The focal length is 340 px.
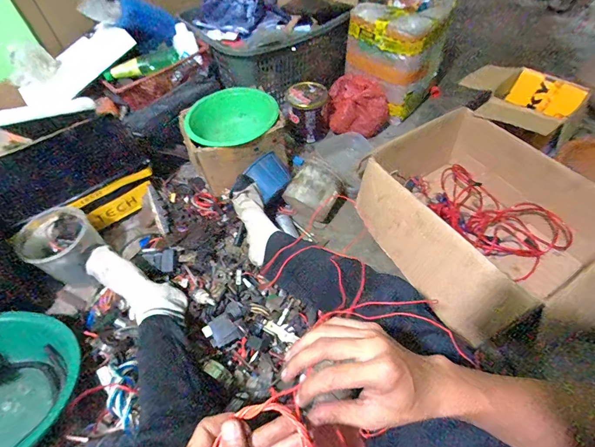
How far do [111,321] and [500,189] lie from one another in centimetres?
107.3

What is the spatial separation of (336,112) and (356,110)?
7.4cm

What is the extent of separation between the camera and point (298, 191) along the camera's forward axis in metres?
0.892

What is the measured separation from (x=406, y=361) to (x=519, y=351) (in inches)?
20.41

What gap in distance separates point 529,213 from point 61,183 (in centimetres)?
125.8

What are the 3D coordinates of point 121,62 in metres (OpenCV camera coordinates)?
(-0.515, -0.470, 0.981)

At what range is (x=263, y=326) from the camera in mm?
788

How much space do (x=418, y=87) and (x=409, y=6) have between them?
275mm

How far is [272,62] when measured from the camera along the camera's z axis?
110.2cm

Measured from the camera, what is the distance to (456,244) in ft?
2.207

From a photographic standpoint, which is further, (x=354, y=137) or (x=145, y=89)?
(x=354, y=137)

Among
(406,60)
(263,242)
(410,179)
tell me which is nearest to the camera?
(263,242)

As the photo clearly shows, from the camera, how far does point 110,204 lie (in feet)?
3.285

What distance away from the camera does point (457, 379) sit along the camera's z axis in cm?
31.8

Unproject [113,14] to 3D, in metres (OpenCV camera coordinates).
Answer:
(-0.515, -0.585, 0.939)

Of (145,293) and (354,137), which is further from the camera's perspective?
(354,137)

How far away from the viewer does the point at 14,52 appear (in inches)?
35.67

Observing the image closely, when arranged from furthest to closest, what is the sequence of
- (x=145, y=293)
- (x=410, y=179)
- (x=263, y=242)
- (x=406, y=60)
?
1. (x=406, y=60)
2. (x=410, y=179)
3. (x=263, y=242)
4. (x=145, y=293)

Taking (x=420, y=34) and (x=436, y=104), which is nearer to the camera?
(x=420, y=34)

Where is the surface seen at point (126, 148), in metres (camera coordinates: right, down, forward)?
(-0.497, -0.218, 0.973)

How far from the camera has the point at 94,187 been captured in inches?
37.78

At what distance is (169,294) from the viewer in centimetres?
77.4

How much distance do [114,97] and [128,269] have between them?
0.568 meters
